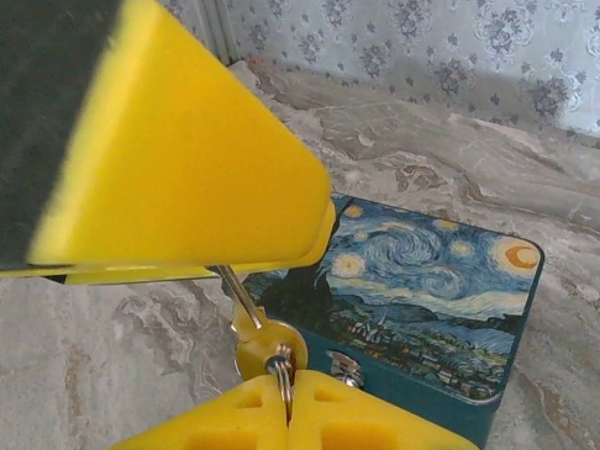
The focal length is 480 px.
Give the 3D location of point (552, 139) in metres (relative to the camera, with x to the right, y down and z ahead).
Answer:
(0.265, -0.090, 0.511)

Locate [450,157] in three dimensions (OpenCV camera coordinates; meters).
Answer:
(0.161, -0.073, 0.523)

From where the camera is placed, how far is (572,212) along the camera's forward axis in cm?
43.6

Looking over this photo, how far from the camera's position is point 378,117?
0.60 meters

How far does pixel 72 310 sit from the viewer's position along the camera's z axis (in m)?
0.44

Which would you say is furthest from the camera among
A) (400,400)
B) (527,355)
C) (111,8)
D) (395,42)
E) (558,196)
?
(395,42)

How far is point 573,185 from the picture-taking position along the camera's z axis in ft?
1.51

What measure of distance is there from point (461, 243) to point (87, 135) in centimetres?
31.0

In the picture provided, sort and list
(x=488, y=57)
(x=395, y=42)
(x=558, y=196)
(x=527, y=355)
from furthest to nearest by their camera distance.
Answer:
(x=395, y=42)
(x=488, y=57)
(x=558, y=196)
(x=527, y=355)

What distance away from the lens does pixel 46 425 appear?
1.167 ft

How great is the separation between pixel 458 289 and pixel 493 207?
18.3 cm

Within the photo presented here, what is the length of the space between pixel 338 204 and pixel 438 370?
0.15 m

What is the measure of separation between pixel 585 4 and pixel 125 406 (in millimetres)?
509

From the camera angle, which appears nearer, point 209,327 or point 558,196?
point 209,327

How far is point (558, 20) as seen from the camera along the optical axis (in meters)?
0.45

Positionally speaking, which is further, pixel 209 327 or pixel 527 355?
pixel 209 327

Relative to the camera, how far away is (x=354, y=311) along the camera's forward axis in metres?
0.30

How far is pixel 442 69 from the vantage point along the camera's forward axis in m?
0.55

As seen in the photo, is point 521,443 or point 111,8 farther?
point 521,443

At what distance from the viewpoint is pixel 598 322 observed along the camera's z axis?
1.168 ft

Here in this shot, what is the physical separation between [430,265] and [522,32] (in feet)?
0.97

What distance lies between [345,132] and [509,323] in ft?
1.18

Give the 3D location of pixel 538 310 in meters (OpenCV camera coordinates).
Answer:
(0.181, 0.064, 0.370)
